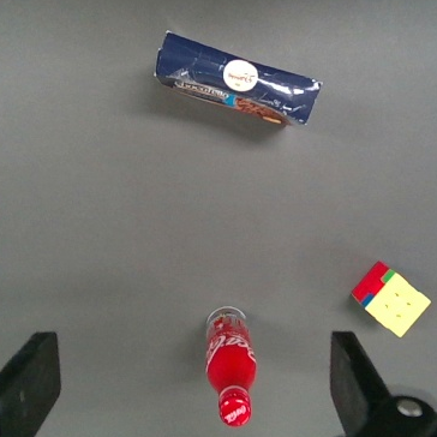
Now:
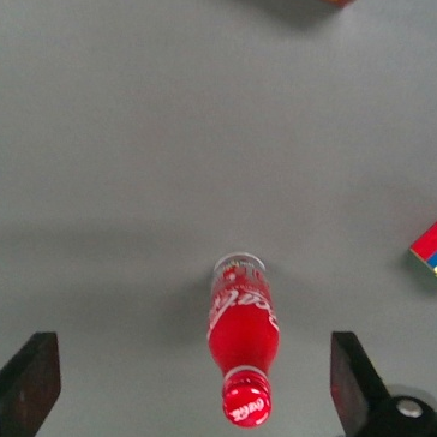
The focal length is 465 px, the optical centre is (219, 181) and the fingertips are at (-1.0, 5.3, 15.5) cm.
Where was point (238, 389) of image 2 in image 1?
[229, 400]
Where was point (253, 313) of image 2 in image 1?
[237, 351]
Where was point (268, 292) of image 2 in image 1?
[247, 334]
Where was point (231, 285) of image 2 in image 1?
[220, 332]
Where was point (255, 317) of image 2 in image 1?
[238, 354]
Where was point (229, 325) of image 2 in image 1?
[221, 361]
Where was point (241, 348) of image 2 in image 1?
[229, 375]
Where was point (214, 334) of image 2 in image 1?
[210, 367]
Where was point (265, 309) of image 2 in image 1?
[245, 347]
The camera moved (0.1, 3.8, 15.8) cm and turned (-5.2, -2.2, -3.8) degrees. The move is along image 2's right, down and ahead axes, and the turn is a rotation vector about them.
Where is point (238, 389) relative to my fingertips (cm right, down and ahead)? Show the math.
Match in image 1: (229, 400)
Lens distortion: small, but there's too little parallax to triangulate reliably
Estimated depth ~ 27.3 cm
Right of the camera = (x - centre x) * depth / focal length = (238 - 219) * 27.3 / 465 = 1.1 cm
Down from the camera = (y - centre y) * depth / focal length = (389 - 181) * 27.3 / 465 = 12.2 cm
Offset = (right, down, depth) - fingertips = (1.1, 12.2, 27.3) - (-1.0, 5.3, 15.5) = (2.1, 6.9, 11.8) cm
Between the fingers? no
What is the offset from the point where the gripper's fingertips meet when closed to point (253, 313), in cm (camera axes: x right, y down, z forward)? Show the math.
Match in image 1: (237, 351)
Lens distortion: small
With the camera's turn undone = (237, 351) rotated by (5.2, 2.2, 3.8) degrees = (245, 306)
Disparity in x = 245 - 253 = -8 px, too small to triangulate
Estimated depth ~ 33.1 cm
Right of the camera = (x - centre x) * depth / focal length = (253 - 219) * 33.1 / 465 = 2.4 cm
Down from the camera = (y - centre y) * depth / focal length = (313 - 181) * 33.1 / 465 = 9.4 cm
Offset = (right, down, depth) - fingertips = (2.4, 9.4, 33.1) - (-1.0, 5.3, 15.5) = (3.4, 4.1, 17.6) cm
Between the fingers? no
